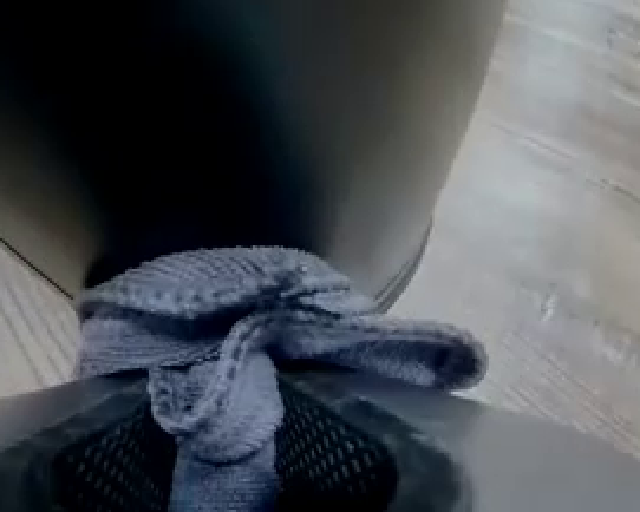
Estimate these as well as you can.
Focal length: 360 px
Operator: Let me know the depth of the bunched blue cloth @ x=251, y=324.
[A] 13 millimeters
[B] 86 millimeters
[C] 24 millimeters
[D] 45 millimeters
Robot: B
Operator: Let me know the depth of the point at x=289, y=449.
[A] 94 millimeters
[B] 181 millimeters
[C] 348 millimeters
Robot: A
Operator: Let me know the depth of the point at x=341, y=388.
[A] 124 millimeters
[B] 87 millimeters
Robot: B
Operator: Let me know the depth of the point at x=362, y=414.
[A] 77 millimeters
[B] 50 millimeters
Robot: A
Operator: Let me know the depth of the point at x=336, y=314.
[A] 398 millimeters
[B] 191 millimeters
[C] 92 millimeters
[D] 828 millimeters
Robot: C
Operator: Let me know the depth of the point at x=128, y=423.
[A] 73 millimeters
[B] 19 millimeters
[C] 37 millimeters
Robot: A
